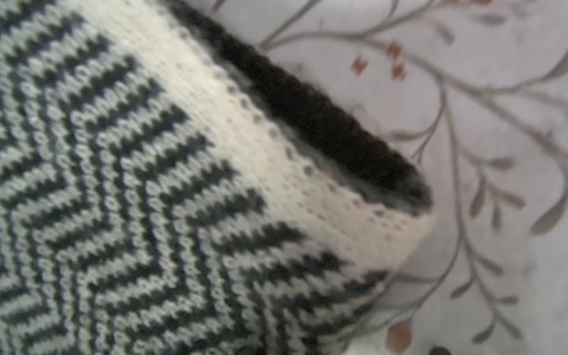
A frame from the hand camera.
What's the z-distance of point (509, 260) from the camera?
0.077 m.
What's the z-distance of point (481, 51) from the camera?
0.074 m.
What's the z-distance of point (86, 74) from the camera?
0.112 m.
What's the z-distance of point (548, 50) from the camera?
0.067 m.
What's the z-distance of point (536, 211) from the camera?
0.073 m.
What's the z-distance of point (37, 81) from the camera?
0.119 m.
